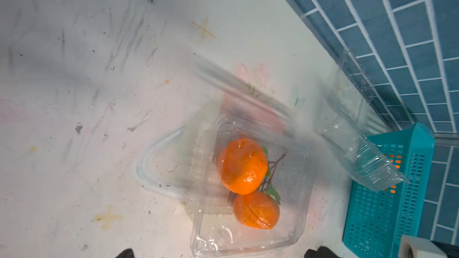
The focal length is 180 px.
Depth-wise, along the approach, the box located at (292, 234) lies in front of the fingers by 7.5 in.
The lateral offset of the box located at (292, 234) from the gripper fingertips is 5.3 in right.
